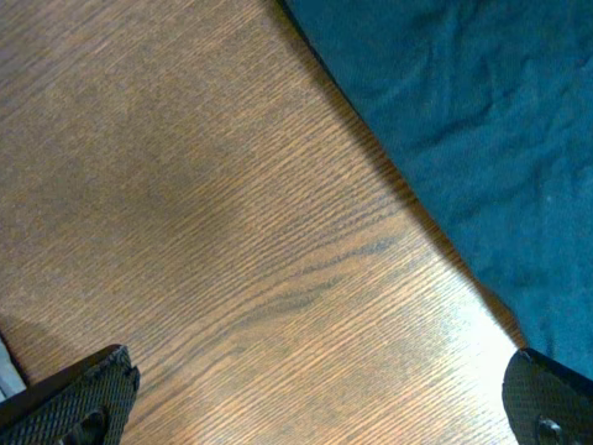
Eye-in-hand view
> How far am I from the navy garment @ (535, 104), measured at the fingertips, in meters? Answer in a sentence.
The Euclidean distance from the gripper fingertips to the navy garment is 0.163 m.
